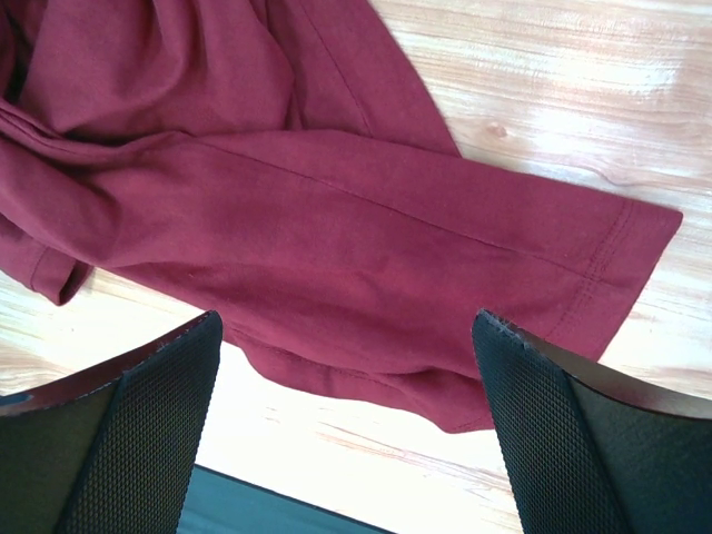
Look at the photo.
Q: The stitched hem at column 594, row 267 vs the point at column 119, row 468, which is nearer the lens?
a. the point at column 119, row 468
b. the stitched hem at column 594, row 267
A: a.
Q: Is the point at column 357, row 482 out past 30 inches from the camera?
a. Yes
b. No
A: b.
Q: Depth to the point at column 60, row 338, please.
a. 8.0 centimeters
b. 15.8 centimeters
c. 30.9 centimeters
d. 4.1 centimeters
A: c.
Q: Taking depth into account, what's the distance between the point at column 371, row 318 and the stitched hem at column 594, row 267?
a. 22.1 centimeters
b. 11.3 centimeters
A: b.
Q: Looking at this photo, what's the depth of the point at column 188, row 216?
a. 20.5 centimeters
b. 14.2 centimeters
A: a.
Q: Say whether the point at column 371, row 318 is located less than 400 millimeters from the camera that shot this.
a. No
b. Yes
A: b.
